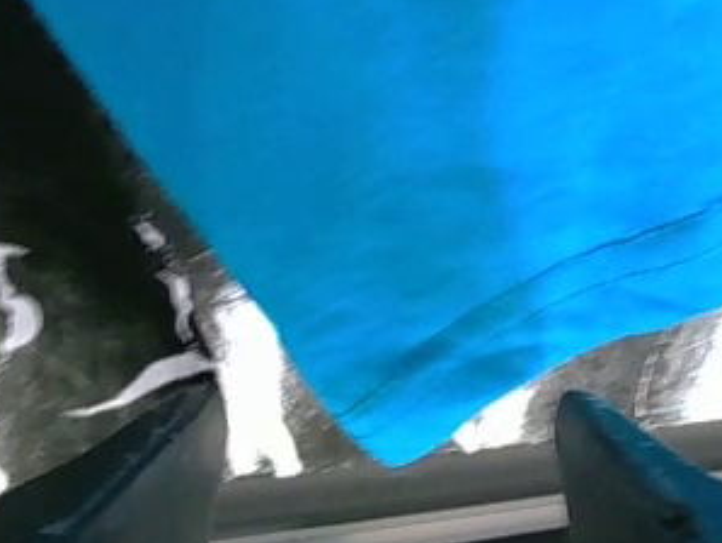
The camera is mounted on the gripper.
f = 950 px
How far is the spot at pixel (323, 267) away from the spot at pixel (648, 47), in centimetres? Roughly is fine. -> Roughly 5 centimetres.
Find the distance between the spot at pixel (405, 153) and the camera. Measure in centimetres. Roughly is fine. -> That's 13 centimetres.
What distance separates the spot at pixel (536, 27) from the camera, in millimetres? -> Somewhere near 122 millimetres.
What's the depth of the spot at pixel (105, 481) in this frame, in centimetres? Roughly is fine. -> Approximately 10 centimetres.
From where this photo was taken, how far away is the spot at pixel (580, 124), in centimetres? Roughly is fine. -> It's roughly 13 centimetres from the lens.
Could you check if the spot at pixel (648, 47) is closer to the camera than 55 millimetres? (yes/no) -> no
